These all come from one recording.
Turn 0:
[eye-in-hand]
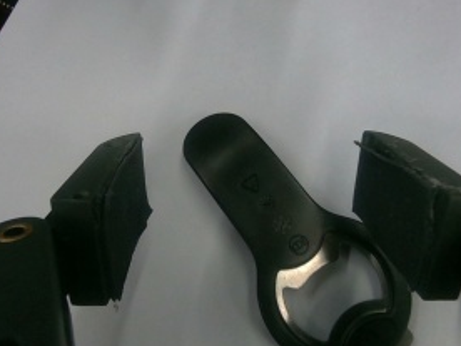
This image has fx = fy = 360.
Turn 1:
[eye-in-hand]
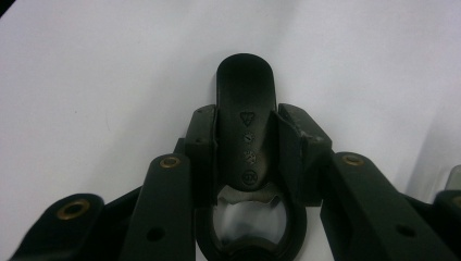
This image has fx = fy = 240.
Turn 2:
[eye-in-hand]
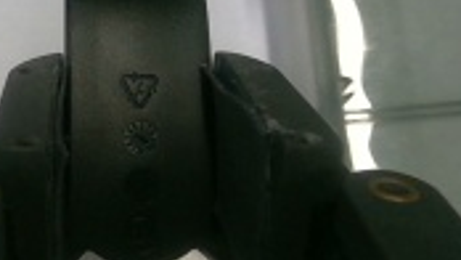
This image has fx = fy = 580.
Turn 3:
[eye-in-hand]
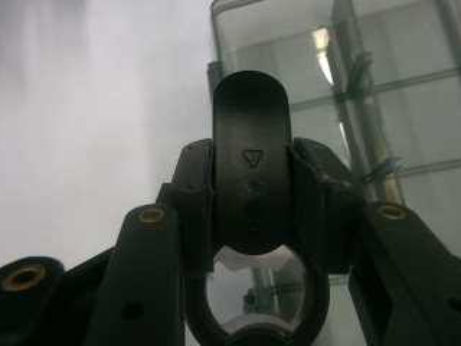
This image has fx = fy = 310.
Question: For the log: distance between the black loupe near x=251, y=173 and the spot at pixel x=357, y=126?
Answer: 10.3 centimeters.

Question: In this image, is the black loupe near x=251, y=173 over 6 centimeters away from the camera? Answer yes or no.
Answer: Yes.

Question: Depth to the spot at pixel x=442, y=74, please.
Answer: 17.0 centimeters.

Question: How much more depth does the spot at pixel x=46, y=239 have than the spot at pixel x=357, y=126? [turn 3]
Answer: 2.7 centimeters.

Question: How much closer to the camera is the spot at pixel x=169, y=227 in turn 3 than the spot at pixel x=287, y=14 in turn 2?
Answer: 11.3 centimeters.

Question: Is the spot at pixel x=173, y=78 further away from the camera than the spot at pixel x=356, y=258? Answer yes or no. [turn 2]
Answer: Yes.

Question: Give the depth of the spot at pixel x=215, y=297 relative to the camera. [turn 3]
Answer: 17.2 centimeters.

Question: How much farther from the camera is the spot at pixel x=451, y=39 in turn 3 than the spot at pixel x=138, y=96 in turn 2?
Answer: 7.5 centimeters.

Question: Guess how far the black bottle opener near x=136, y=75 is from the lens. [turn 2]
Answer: 9.8 centimeters.

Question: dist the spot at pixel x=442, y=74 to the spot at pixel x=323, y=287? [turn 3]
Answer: 14.8 centimeters.

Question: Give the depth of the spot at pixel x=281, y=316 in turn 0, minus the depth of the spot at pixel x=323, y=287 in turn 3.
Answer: 2.3 centimeters.

